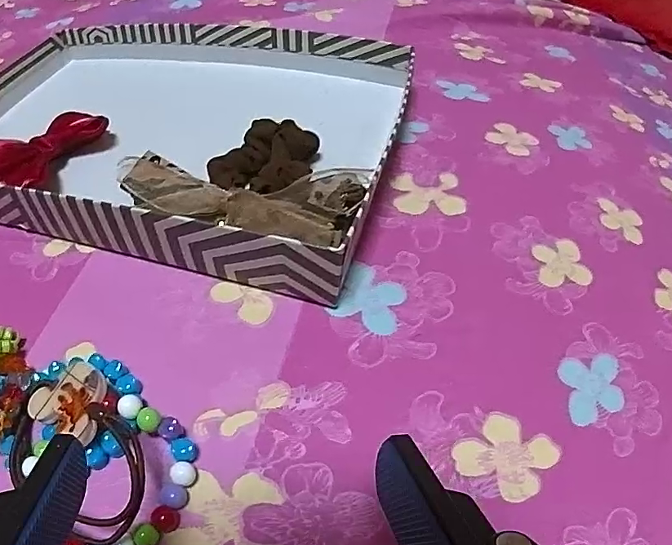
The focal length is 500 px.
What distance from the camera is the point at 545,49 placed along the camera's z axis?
482mm

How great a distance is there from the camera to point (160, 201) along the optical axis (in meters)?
0.24

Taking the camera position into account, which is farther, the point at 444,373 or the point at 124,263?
the point at 124,263

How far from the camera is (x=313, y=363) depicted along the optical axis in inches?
8.14

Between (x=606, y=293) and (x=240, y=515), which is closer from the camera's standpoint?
(x=240, y=515)

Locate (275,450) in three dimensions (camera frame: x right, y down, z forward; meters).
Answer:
(-0.021, 0.066, 0.179)

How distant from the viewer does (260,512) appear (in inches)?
6.38

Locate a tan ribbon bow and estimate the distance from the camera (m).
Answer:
[244, 200], 0.233 m

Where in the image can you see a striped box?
[138, 232]

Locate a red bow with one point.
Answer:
(36, 151)

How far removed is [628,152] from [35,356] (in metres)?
0.43

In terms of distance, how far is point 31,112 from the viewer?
1.135 feet

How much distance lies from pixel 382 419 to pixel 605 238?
7.36 inches

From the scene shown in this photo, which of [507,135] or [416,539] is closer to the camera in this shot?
[416,539]

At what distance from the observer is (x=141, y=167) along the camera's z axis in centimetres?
24.7

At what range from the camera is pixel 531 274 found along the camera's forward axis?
0.25 meters

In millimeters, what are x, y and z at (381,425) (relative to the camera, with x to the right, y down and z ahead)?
(19, 58, 189)

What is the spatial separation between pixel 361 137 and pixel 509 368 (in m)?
0.18

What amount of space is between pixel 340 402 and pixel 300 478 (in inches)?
1.39

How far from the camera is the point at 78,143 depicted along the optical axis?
0.30 metres

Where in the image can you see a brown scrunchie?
[264, 155]
